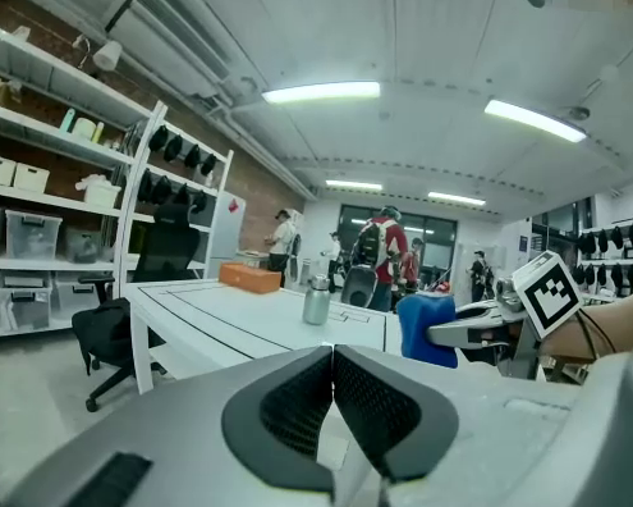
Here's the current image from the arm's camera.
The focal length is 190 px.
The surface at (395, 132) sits 246.5cm from the camera.
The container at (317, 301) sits 54.3cm from the camera.
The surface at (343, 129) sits 273.7cm from the camera.
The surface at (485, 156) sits 222.0cm from the camera.
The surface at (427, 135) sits 228.1cm from the camera.
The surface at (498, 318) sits 16.4cm from the camera.
